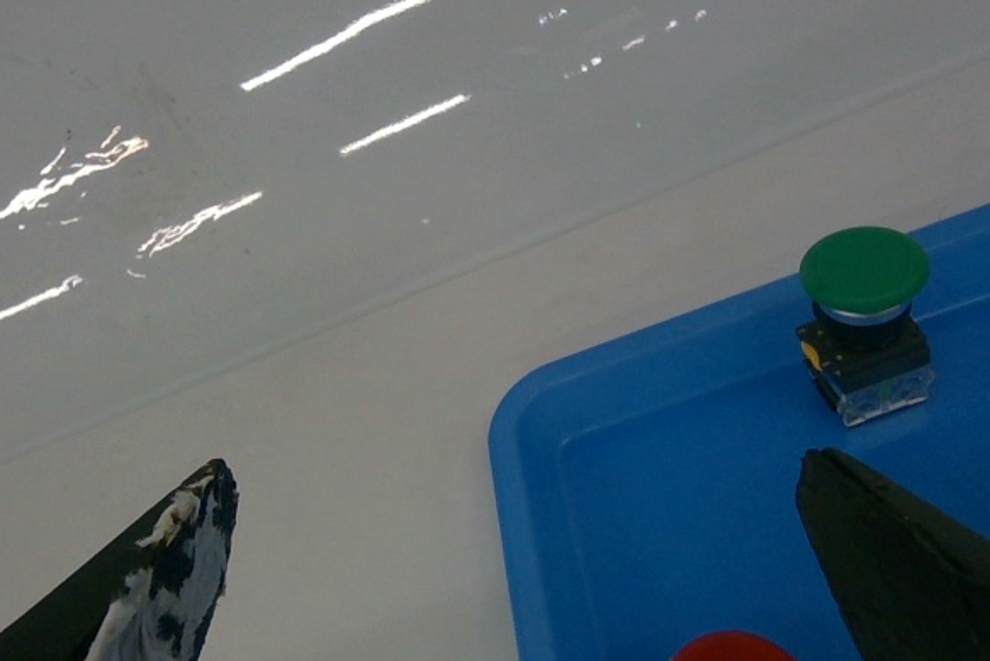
### Please tell me the depth of the shallow blue plastic tray at column 647, row 449 as seen from the camera. In cm, please. Digits only.
30.1

### how much to nudge the hand left or right for the shallow blue plastic tray at column 647, row 449
In cm, please. Digits only. Use signs: + is right.
+7.6

